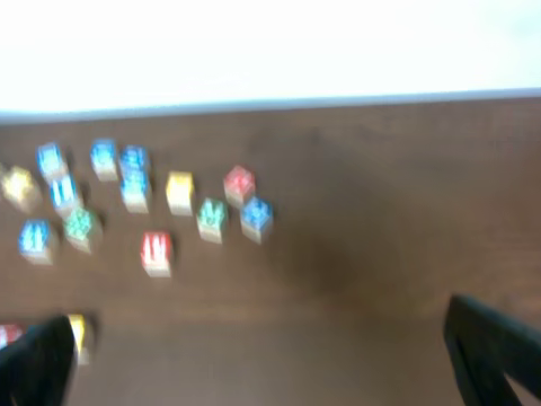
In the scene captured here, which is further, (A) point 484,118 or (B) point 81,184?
(A) point 484,118

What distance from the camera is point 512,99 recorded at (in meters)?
0.616

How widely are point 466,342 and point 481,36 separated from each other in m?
0.579

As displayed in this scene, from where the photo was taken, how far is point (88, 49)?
495 millimetres

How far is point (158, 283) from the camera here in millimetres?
424

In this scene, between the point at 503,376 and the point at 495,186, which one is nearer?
the point at 503,376

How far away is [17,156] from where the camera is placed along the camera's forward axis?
20.85 inches

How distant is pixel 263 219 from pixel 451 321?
1.150 ft

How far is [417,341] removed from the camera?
0.398 meters

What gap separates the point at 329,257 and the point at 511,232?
23.3 cm

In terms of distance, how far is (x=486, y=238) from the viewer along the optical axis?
470mm

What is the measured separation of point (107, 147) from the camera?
50.0 cm

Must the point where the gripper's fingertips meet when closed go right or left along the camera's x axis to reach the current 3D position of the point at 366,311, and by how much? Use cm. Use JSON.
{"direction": "right", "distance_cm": 11.2}

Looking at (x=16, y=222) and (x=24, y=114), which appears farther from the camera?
(x=24, y=114)

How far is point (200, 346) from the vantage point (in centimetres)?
38.7

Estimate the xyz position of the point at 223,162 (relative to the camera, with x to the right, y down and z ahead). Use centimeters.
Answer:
(-6.9, -5.8, 53.0)

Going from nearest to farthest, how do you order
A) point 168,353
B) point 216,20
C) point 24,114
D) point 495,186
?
1. point 168,353
2. point 216,20
3. point 495,186
4. point 24,114

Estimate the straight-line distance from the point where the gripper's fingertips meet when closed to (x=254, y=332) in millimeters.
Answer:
321

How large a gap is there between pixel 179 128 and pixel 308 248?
280 millimetres

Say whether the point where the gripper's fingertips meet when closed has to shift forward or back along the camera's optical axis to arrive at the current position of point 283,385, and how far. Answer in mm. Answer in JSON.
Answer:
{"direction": "forward", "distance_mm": 274}

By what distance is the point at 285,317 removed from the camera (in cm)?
40.8

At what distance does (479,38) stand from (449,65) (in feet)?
0.165

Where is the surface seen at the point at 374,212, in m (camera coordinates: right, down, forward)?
(0.135, 0.012, 0.487)

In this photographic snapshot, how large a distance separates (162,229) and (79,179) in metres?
0.156

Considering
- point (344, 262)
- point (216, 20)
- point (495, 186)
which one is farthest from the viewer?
point (495, 186)

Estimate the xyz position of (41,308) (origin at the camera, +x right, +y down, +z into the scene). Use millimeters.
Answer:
(-265, 122, 404)

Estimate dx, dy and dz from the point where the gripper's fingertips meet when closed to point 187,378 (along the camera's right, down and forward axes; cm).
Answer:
(-7.9, 14.5, 27.5)
